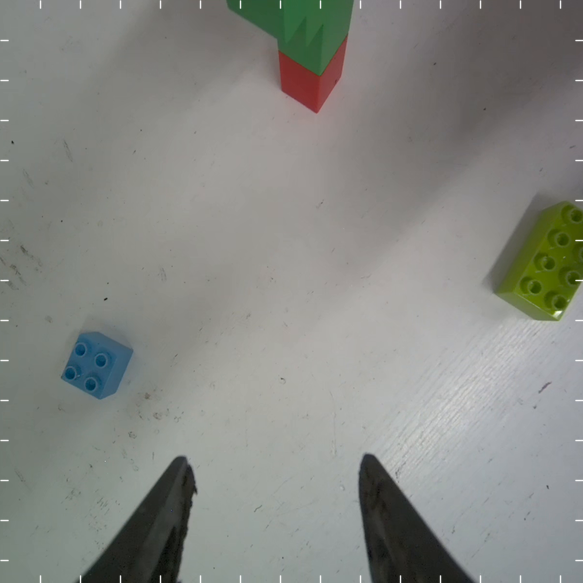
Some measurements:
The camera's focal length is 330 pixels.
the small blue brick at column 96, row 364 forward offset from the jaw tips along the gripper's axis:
4.3 inches
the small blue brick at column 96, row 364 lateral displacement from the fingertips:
left 4.7 inches
